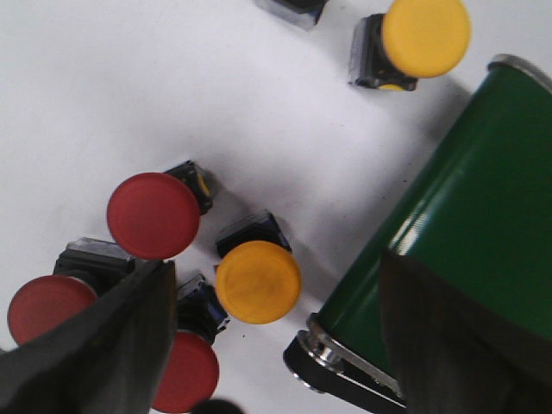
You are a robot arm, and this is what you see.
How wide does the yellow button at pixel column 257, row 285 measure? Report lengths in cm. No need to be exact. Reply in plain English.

Probably around 4 cm.

